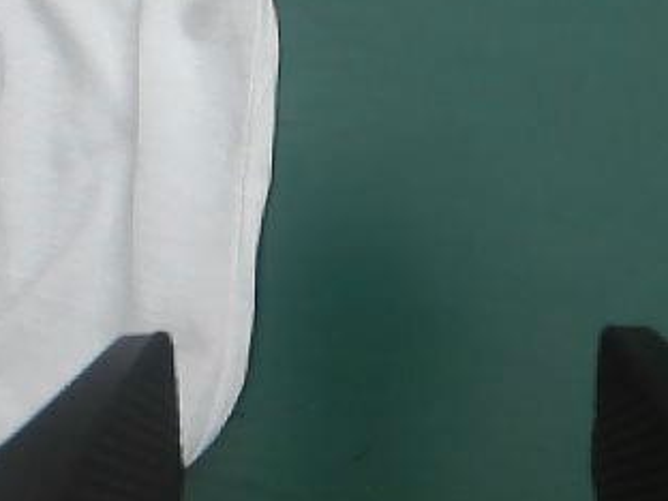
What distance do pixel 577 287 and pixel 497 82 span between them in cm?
6.9

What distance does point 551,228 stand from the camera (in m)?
0.334

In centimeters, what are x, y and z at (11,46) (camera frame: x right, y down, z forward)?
(-9.5, -6.0, 31.0)

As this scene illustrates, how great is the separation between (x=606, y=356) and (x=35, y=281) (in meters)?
0.230

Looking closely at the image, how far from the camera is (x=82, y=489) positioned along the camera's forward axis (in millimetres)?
92

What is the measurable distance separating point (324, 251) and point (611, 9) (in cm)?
12.0

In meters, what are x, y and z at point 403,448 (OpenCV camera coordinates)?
(0.022, 0.060, 0.335)

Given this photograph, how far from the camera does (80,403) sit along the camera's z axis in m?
0.103

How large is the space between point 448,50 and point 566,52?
0.038m

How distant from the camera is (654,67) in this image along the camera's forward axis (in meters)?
0.333

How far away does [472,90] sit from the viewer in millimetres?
332

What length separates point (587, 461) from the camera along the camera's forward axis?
0.335 meters

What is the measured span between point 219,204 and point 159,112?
0.109 feet

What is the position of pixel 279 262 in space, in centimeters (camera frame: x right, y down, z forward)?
(-1.7, 0.4, 33.3)

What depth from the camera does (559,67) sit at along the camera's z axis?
33.2 centimetres

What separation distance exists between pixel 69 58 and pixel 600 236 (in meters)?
0.172

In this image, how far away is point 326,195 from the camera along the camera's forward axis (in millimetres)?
333

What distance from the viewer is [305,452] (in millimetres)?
335
